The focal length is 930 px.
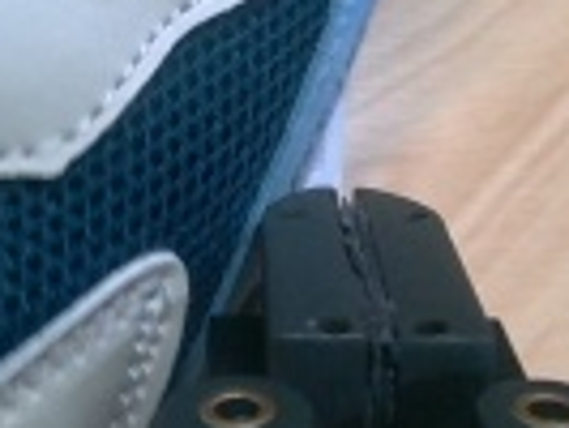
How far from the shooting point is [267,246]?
0.313 feet

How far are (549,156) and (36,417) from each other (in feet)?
0.352

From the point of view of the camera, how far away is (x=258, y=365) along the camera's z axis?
0.088m

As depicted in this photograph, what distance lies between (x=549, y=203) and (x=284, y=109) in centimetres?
6.4

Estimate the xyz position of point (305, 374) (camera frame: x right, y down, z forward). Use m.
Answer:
(0.002, 0.014, 0.080)

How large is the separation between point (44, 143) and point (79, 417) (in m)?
0.029

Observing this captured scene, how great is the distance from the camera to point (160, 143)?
0.343 ft

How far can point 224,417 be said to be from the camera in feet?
0.244

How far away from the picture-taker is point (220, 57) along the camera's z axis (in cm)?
10.9

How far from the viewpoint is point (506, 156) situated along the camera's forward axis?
159mm

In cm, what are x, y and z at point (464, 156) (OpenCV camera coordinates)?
(3.0, -0.9, 15.6)

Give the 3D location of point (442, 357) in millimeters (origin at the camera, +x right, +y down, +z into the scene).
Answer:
(14, 13, 80)

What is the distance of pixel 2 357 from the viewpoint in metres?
0.094

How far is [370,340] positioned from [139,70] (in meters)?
0.043

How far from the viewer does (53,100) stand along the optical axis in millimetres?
99

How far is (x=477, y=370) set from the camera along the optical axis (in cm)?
8.0
